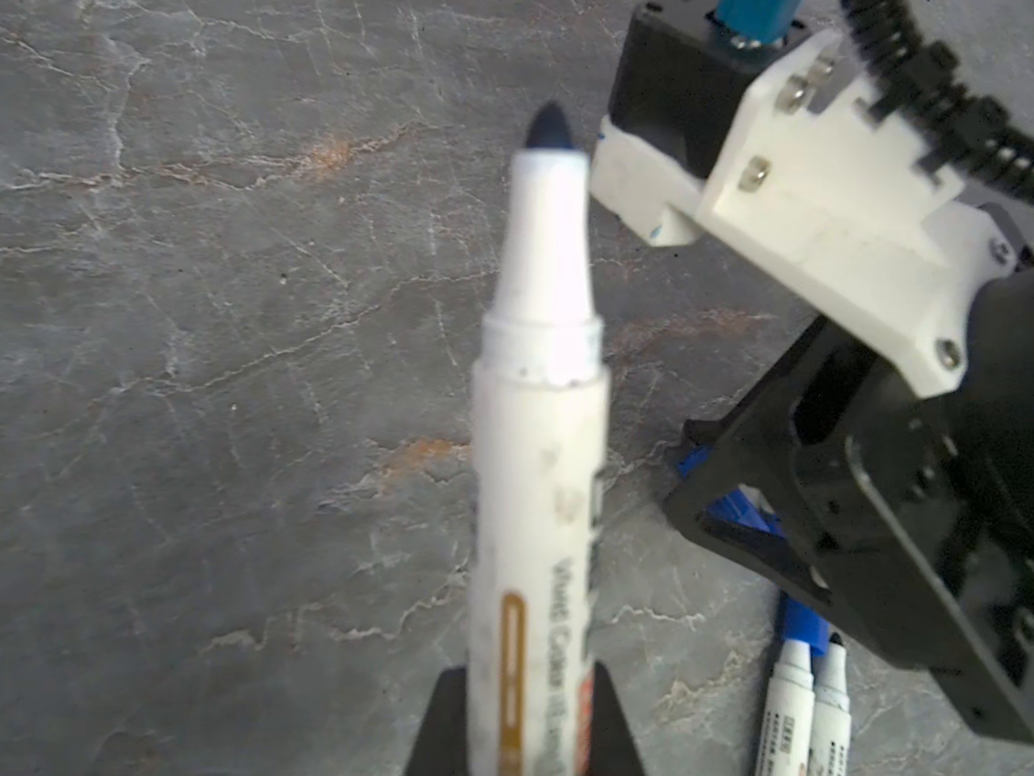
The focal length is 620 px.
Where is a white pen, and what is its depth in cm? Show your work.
Position in the image: (541, 380)
Edges: (478, 507), (599, 509)
Size in pixels = sqrt((599 - 478)^2 + (509 - 507)^2) = 121 px
Physical size: about 1.2 cm
Depth = focal length * physical size / size in pixels = 620 * 1.2 / 121 = 6.1 cm
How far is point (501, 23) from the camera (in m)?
0.258
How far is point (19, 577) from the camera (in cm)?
14.6
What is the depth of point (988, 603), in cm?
11.4
